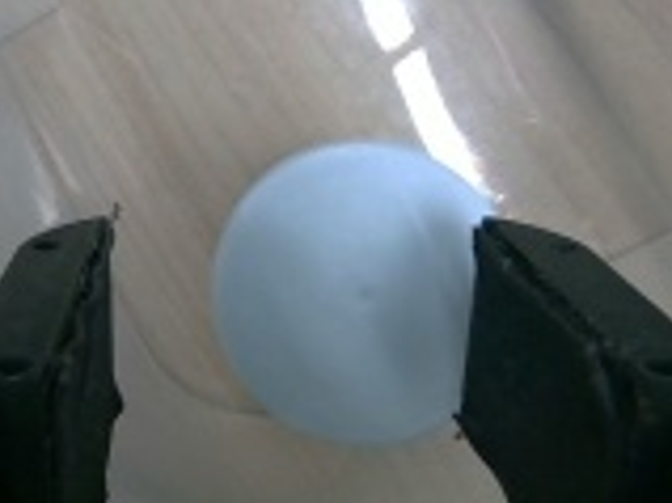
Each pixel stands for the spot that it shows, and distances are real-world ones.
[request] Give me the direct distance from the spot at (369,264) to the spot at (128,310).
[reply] 48 mm
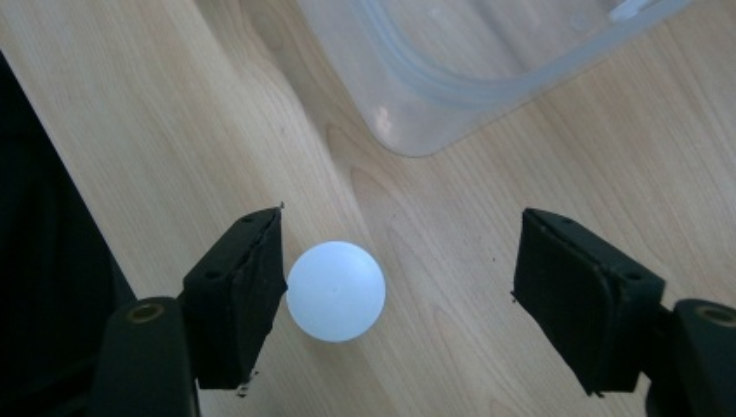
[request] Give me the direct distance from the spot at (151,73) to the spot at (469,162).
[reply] 185 mm
